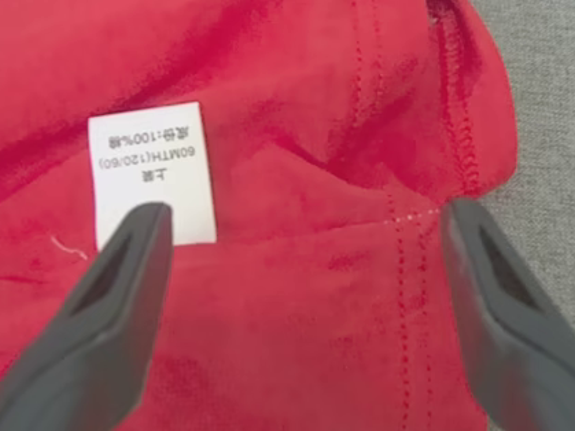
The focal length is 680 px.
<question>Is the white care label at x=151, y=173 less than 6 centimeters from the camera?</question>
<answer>No.</answer>
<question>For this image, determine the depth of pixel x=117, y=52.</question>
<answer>About 15.7 centimeters.</answer>
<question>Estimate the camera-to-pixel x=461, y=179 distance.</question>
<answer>About 16.7 centimeters.</answer>
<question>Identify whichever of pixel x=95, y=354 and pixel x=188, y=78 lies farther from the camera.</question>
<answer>Pixel x=188, y=78.</answer>
